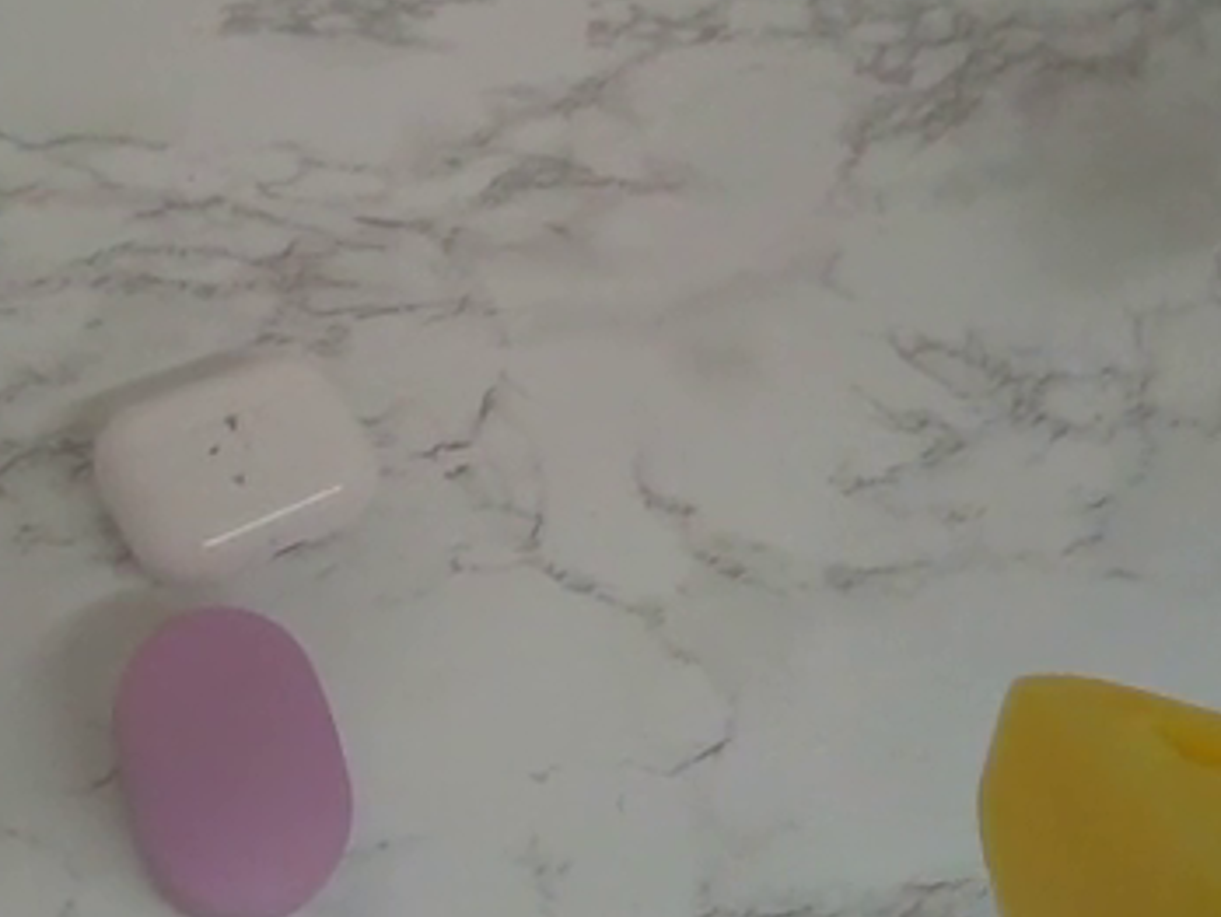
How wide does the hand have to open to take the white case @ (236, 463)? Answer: Roughly 5.6 centimetres
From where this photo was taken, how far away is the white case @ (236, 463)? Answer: Roughly 29.7 centimetres
